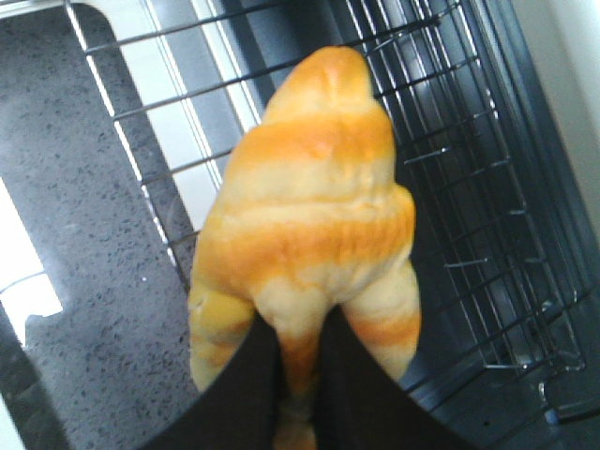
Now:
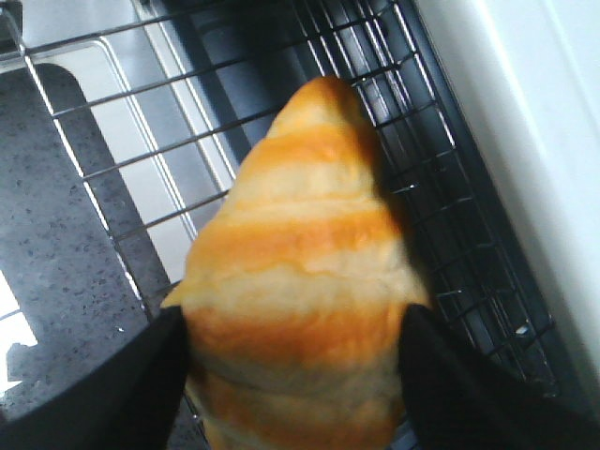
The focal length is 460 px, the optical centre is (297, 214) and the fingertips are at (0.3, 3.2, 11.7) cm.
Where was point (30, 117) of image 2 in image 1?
[61, 61]
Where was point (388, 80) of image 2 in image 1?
[425, 36]
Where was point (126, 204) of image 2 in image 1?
[153, 154]
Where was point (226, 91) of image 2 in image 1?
[255, 36]
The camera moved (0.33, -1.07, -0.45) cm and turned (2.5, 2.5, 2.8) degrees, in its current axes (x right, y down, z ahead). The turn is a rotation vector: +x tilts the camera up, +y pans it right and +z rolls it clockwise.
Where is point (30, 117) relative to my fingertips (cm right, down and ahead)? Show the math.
Same point in image 1: (61, 61)
Lens distortion: small
With the camera's turn undone = (61, 61) rotated by (-2.5, -2.5, -2.8) degrees = (31, 92)
Shift in y = 92 − 117 = -25 px
Pixels from centre = 92 − 214 = -122 px
Depth = (focal length × move down − pixels from centre × move ahead) ÷ shift = (460 × (-1.07) − (-122) × (-0.45)) ÷ (-25) = (-492.2 − 54.9) ÷ (-25) = -547.1 ÷ (-25) = 21.9 cm
Right of the camera ≈ -12.5 cm
Down from the camera ≈ -4.5 cm
Offset = (right, down, depth) − fingertips = (-12.5, -4.5, 21.9) − (0.3, 3.2, 11.7) = (-12.8, -7.7, 10.2) cm
Would the fingertips close on that exact spot? no
